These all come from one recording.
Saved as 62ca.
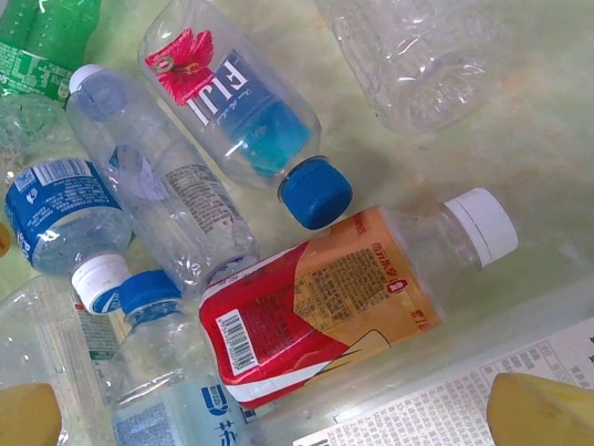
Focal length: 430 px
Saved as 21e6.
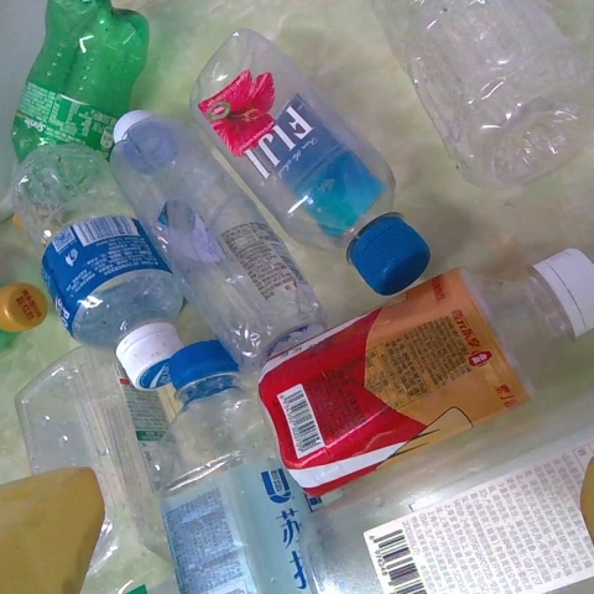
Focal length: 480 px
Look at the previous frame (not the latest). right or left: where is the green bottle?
Left.
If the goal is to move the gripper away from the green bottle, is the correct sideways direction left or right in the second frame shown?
Right.
